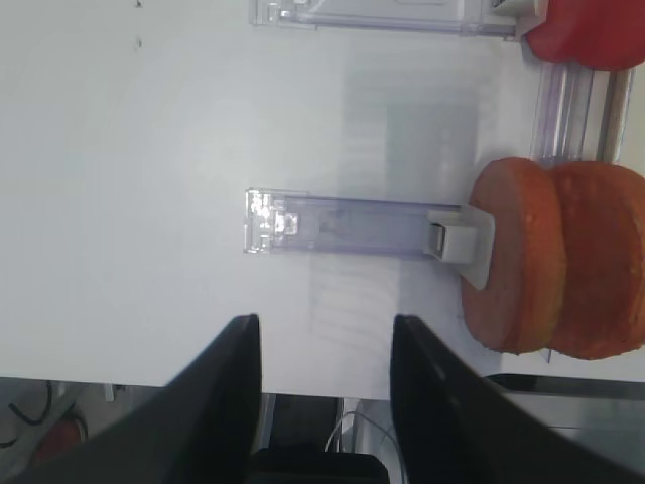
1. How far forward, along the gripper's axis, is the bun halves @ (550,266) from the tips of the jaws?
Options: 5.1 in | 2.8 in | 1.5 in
2.8 in
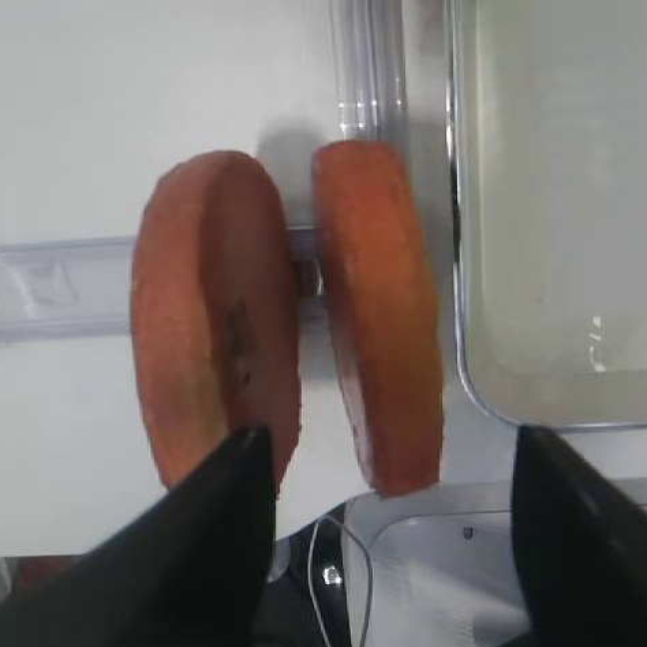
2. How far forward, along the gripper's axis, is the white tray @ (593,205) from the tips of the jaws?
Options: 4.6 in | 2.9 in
4.6 in
